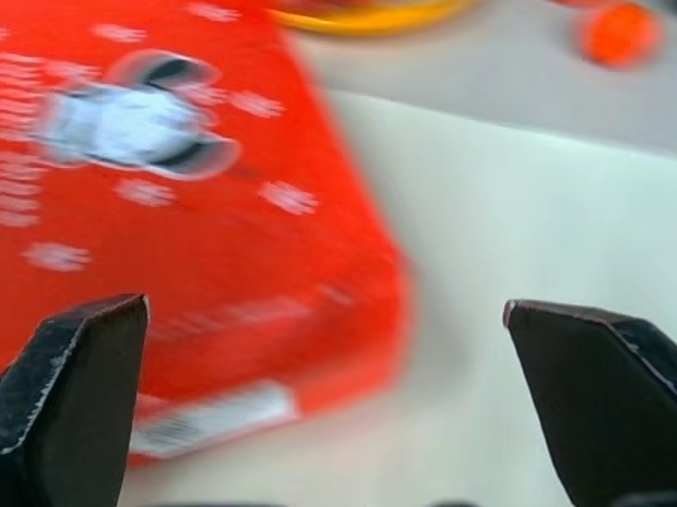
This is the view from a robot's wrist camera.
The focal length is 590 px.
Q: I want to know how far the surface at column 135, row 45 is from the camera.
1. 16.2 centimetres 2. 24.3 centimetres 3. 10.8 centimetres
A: 2. 24.3 centimetres
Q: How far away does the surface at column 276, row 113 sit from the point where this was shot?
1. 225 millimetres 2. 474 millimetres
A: 1. 225 millimetres
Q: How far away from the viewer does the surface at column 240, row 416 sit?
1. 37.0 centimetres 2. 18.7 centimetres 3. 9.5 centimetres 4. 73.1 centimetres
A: 2. 18.7 centimetres
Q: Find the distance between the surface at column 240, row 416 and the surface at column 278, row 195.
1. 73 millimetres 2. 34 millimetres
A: 1. 73 millimetres
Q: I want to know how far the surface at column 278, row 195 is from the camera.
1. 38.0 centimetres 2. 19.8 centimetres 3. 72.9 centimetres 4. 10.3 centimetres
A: 2. 19.8 centimetres
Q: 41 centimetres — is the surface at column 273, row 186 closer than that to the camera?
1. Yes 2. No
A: 1. Yes
